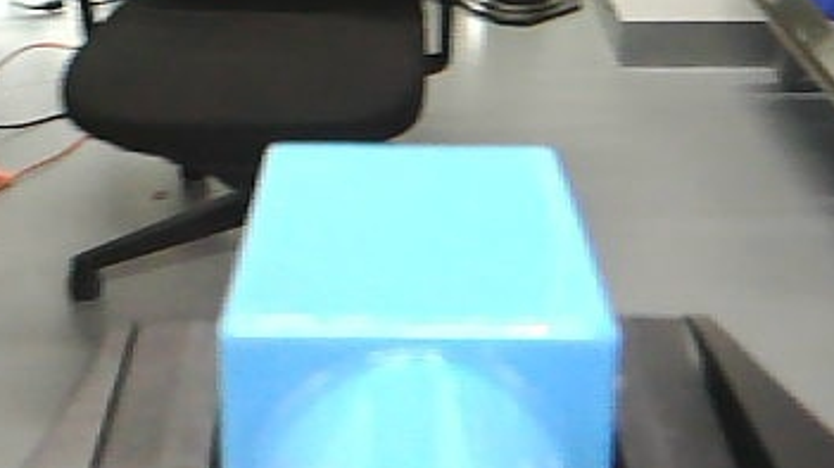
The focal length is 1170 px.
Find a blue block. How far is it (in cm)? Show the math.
Pixel: (421, 331)
Edges: (222, 419), (614, 419)
Span in the image = 614 − 222 = 392 px
Real span ≈ 2.9 cm
Distance = focal length × real span ÷ span in the image = 1170 × 2.9 ÷ 392 = 8.7 cm
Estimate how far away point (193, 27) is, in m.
1.720
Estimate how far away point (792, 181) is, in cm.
213.7
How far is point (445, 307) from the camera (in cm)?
8.9
